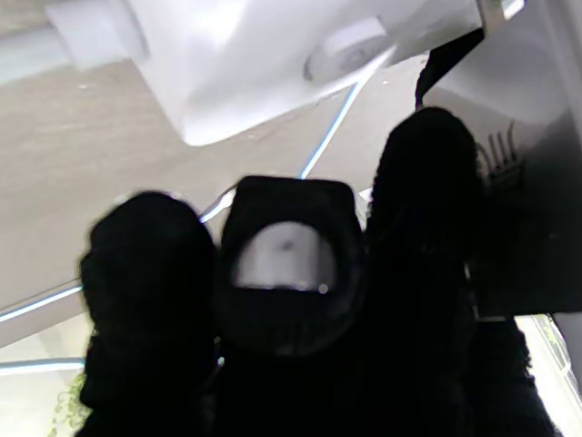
- How far off is the spot at pixel 528,264 from whoever took this picture (centimetres)? Just the number.
= 8.8
- How far off is the spot at pixel 229,47 from whoever took this picture (centimetres)? Just the number.
= 7.1
- How far off is the charger @ 553,182 from whoever took this picture (centimetres)? Just the number.
= 8.2
- How far off is the spot at pixel 4,224 from whoever took this picture (centimetres)? Just the number.
= 18.2
- How far off is the spot at pixel 134,343 from whoever took this picture (centimetres)? Just the number.
= 7.9
- How far off is the spot at pixel 60,320 from whoever took this picture (centimetres)? Just the number.
= 44.9
- What is the depth value of the spot at pixel 571,297 (centimetres)? Just the number.
= 8.2
